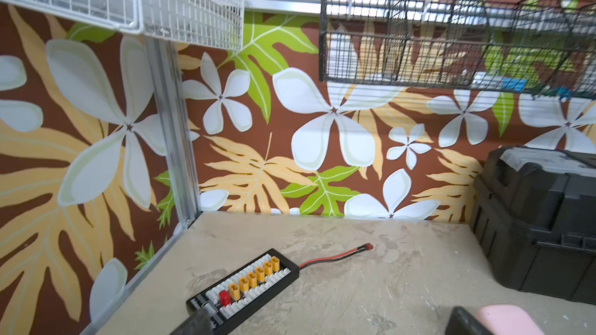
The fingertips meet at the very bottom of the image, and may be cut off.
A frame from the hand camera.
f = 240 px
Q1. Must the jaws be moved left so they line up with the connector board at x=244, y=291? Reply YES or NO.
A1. YES

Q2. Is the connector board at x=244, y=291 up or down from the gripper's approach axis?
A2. Down.

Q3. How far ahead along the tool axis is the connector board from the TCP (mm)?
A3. 178 mm forward.

